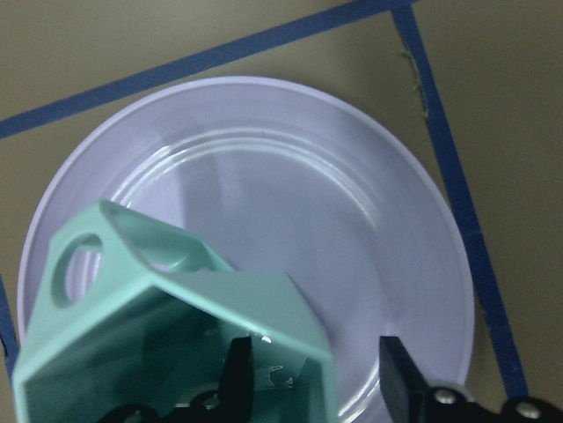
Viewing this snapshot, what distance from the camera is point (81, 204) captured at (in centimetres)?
19.3

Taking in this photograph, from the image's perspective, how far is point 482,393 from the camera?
18.8cm

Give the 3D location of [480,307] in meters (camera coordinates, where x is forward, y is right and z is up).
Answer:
(0.188, 0.091, -0.043)

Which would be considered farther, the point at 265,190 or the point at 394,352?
the point at 265,190

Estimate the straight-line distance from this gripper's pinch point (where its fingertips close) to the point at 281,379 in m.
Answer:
0.034

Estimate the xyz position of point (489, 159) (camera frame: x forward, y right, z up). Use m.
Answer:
(0.188, 0.095, 0.025)

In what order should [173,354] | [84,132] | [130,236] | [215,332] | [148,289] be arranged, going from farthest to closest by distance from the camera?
[84,132] → [215,332] → [173,354] → [130,236] → [148,289]

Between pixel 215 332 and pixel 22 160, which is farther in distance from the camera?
pixel 22 160

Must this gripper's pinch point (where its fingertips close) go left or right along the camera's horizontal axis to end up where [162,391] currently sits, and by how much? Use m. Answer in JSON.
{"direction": "left", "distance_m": 0.059}

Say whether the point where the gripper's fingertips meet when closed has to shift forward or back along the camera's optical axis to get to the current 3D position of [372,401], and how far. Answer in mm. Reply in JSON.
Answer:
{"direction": "forward", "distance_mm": 23}

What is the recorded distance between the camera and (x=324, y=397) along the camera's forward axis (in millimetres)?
121

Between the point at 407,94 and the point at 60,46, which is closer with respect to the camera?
the point at 407,94

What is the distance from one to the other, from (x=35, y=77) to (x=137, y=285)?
178mm

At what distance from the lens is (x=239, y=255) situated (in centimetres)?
19.6

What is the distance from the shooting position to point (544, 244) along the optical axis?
0.185 meters

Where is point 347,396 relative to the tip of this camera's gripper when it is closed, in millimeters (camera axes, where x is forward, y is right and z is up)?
(26, 17, -26)

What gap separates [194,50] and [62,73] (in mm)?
72

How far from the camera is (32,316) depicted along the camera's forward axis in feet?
0.341

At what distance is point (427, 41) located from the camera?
7.56 inches

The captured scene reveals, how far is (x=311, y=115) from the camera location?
0.586 feet

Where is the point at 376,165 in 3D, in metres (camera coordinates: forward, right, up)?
(0.176, 0.040, 0.021)

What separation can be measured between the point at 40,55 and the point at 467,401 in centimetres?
24.7

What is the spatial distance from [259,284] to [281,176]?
2.48 inches

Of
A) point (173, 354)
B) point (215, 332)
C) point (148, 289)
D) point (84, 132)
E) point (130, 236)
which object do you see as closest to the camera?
point (148, 289)

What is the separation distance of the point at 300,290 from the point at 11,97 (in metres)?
0.184

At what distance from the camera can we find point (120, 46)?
0.689ft

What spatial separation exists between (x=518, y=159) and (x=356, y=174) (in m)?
0.076
